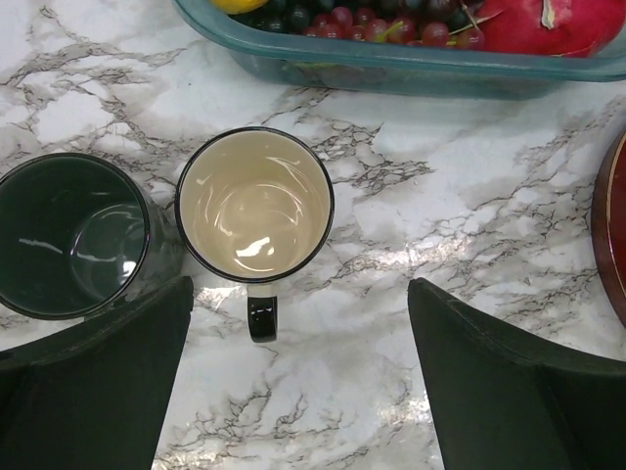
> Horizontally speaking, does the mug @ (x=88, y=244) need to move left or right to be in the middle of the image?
right
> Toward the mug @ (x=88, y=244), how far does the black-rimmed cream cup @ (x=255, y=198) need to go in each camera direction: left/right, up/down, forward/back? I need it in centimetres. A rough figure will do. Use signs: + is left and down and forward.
[12, 3, -2]
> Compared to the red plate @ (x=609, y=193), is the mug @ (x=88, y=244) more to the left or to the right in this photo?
left
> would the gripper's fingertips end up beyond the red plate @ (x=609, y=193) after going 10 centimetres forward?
no
